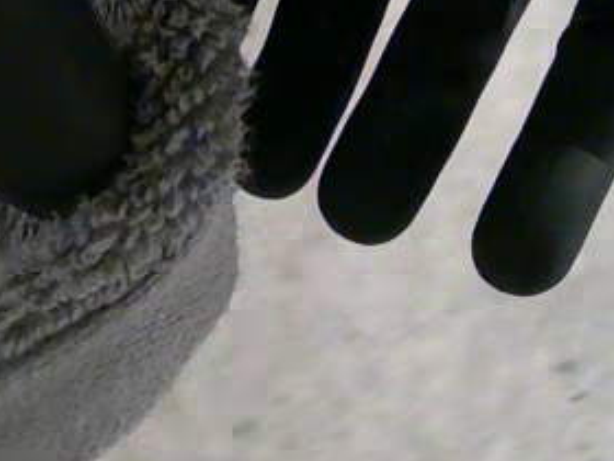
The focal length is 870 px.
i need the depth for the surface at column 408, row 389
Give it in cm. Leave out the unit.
59.8

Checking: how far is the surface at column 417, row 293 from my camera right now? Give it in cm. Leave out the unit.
62.6

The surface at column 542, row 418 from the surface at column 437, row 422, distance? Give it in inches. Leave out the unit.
3.5

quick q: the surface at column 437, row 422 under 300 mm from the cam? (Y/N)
N

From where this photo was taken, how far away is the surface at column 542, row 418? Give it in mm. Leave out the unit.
634

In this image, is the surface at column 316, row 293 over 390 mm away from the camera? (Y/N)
Y

